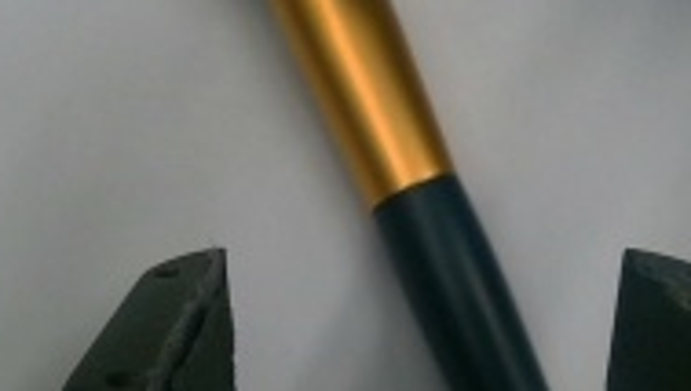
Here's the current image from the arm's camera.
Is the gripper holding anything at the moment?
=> No, its jaws are open and nothing appears to be gripped between them.
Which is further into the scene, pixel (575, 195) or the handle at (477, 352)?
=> Pixel (575, 195).
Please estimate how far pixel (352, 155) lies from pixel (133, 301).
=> 65 mm.
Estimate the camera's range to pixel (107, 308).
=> 144 mm.
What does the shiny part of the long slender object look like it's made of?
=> It looks like smooth metal, or something with a metallic finish.
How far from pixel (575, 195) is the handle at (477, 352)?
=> 44 mm.
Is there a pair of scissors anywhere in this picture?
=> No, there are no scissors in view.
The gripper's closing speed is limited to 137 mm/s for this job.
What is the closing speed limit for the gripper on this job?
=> The closing speed limit is 137 mm/s.
